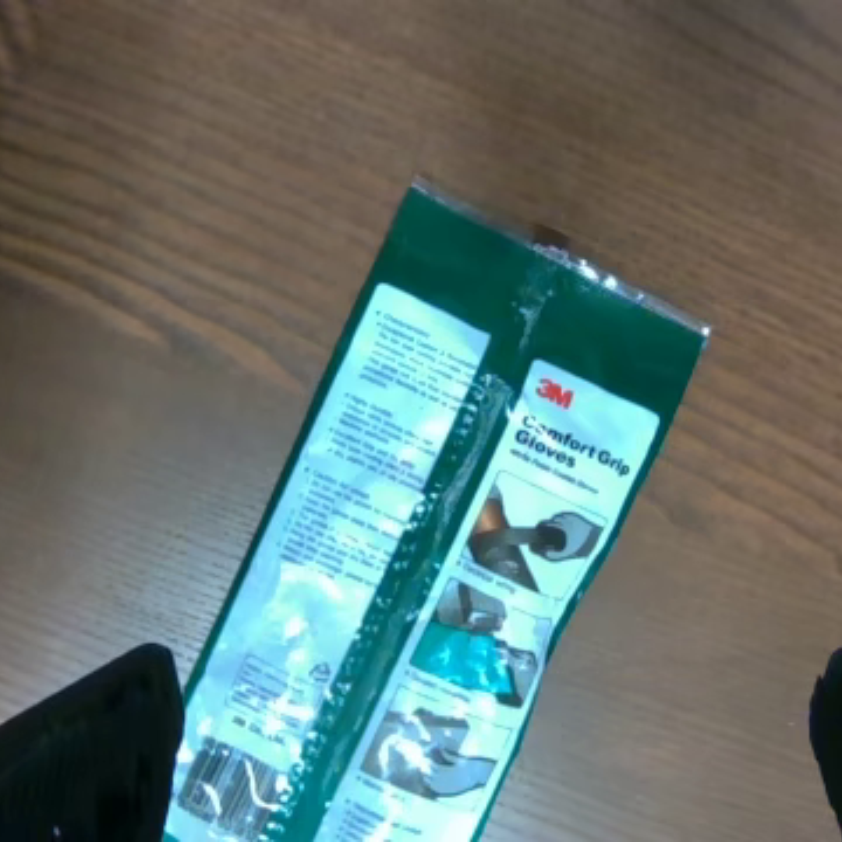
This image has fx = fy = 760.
Query: How far from the camera would you say the package seen at (499, 396) is? Answer in a sentence.
Result: Seen from the camera, the package seen at (499, 396) lies at a depth of 30.6 centimeters.
Query: How far must I translate sideways so my jaws align with the package seen at (499, 396)? Answer in a sentence.
Result: Seen from the wrist camera, the package seen at (499, 396) is offset from the fingertips by 0.3 centimeters right.
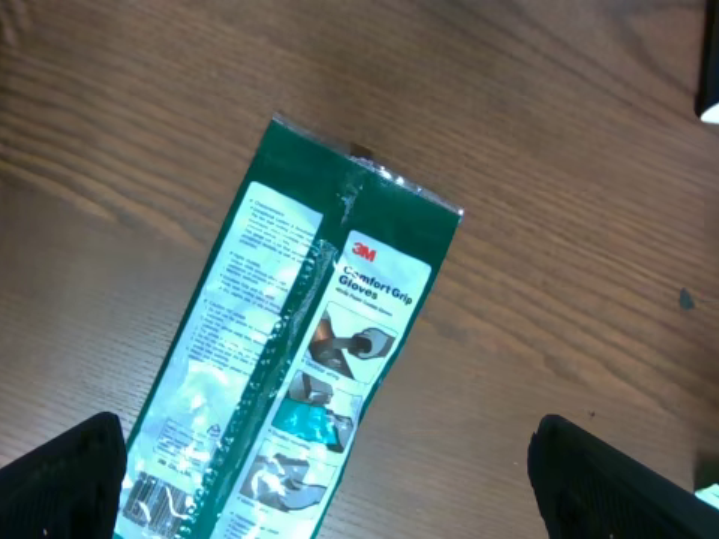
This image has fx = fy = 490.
Query: How far from the camera would you say the package seen at (331, 244) is? Answer in a sentence.
Result: Seen from the camera, the package seen at (331, 244) lies at a depth of 30.6 centimeters.
Query: How far must I translate sideways so my jaws align with the package seen at (331, 244)? Answer in a sentence.
Result: Seen from the wrist camera, the package seen at (331, 244) is offset from the fingertips by 0.5 centimeters right.
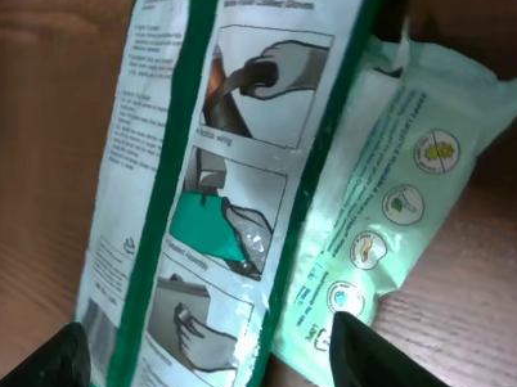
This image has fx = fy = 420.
Query: How far from the camera would you say the package seen at (453, 107) is? Answer in a sentence.
Result: Seen from the camera, the package seen at (453, 107) lies at a depth of 12.0 centimeters.
Query: How far must I translate sideways so my jaws align with the package seen at (453, 107)? Answer in a sentence.
Result: Seen from the wrist camera, the package seen at (453, 107) is offset from the fingertips by 7.3 centimeters right.
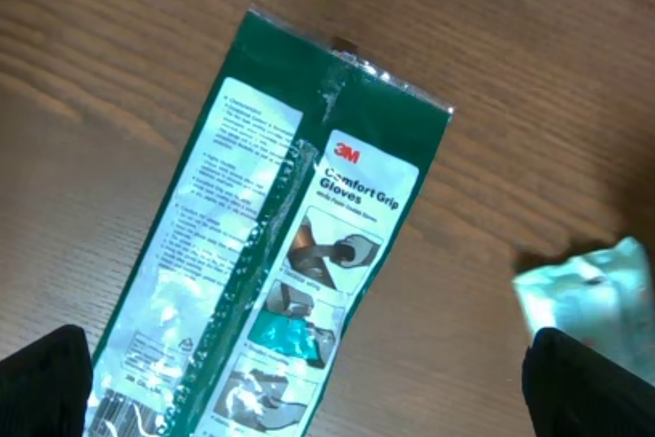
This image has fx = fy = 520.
Query: How far from the camera would you say the package seen at (309, 155) is? Answer in a sentence.
Result: Seen from the camera, the package seen at (309, 155) lies at a depth of 30.6 centimeters.
Query: How far must I translate sideways so my jaws align with the package seen at (309, 155)? Answer in a sentence.
Result: Seen from the wrist camera, the package seen at (309, 155) is offset from the fingertips by 0.3 centimeters right.
